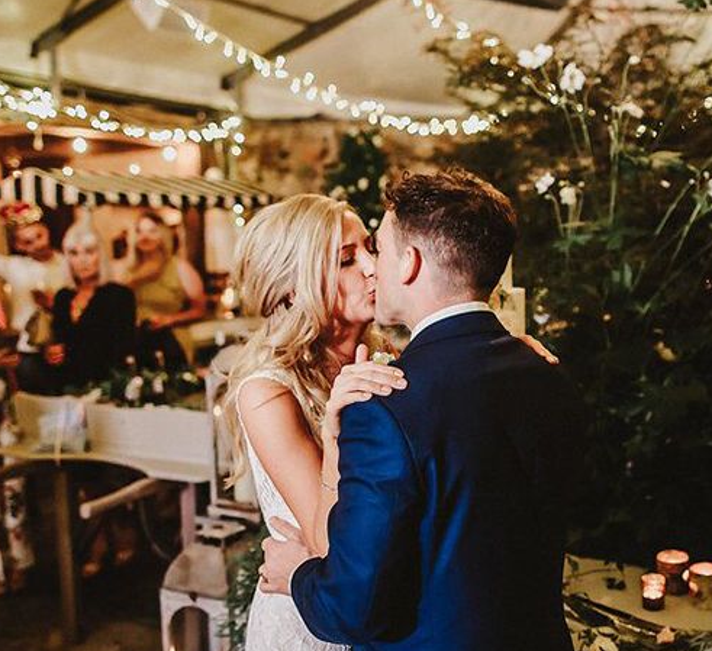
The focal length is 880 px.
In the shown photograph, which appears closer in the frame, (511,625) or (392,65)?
(511,625)

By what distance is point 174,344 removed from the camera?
18.9ft

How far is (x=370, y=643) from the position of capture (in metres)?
1.35

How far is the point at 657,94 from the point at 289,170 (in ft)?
15.1

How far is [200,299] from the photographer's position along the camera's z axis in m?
7.08

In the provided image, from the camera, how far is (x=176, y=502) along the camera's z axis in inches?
213

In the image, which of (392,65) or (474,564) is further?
(392,65)

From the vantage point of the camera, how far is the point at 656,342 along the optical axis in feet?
9.42

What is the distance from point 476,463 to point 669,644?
1011 millimetres

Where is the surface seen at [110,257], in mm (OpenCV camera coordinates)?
(-2426, -674, 8791)

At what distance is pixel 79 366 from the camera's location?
197 inches

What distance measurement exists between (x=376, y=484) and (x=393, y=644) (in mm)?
301

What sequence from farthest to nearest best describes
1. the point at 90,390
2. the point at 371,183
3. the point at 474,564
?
the point at 371,183
the point at 90,390
the point at 474,564

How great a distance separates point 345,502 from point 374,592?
127mm

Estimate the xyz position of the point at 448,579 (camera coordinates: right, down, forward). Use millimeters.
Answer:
(132, 361, 1241)

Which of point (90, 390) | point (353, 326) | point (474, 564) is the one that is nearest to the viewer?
point (474, 564)

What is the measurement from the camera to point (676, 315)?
3.27m

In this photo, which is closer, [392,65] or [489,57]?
[489,57]

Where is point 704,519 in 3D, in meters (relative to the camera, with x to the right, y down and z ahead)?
(1.10, 0.62, 2.75)

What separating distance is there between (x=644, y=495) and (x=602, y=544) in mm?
204

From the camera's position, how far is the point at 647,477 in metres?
2.71

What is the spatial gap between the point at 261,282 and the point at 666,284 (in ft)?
5.23

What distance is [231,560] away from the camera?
2707 mm
